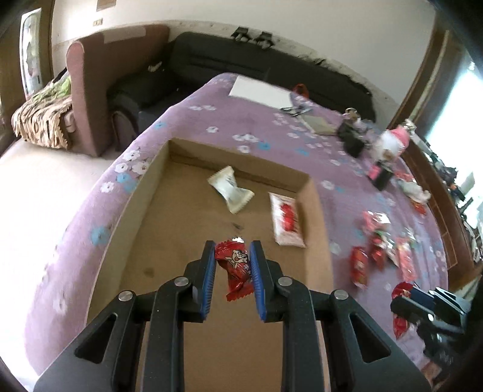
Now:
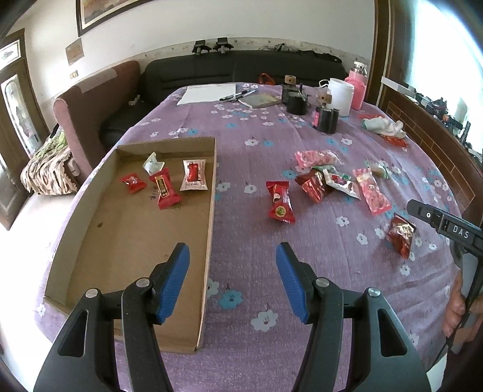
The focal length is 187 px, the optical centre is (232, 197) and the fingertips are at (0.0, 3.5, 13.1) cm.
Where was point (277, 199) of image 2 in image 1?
[361, 268]
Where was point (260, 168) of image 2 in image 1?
[339, 222]
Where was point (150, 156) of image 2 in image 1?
[223, 170]
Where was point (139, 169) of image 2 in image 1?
[201, 182]
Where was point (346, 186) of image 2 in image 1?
[394, 254]
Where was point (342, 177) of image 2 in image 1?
[392, 245]
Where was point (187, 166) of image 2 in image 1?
[279, 205]
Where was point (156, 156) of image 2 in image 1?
[234, 175]
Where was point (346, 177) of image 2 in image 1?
[394, 245]
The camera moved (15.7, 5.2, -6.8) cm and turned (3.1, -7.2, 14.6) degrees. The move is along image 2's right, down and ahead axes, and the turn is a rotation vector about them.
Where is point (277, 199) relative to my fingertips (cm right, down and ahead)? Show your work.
In image 1: (361, 268)
Lens distortion: too large to triangulate
Depth ≈ 23.2 cm
Right of the camera = (x − centre x) × depth ÷ focal length = (277 − 232) × 23.2 ÷ 187 = 5.6 cm
Down from the camera = (y − centre y) × depth ÷ focal length = (199 − 197) × 23.2 ÷ 187 = 0.2 cm
From the fingertips = (right, down, depth) − fingertips = (5.6, 0.2, 23.2) − (0.0, 3.5, 13.1) = (5.6, -3.3, 10.1) cm
Between the fingers? no
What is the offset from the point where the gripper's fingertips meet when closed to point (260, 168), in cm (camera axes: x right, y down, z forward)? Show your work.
In image 1: (339, 222)
Lens distortion: too large to triangulate
Depth ≈ 29.7 cm
Right of the camera ≈ 4.4 cm
Down from the camera ≈ -4.8 cm
From the fingertips = (right, down, depth) − fingertips = (4.4, -4.8, 29.7) − (0.0, 3.5, 13.1) = (4.4, -8.3, 16.6) cm
Between the fingers? no
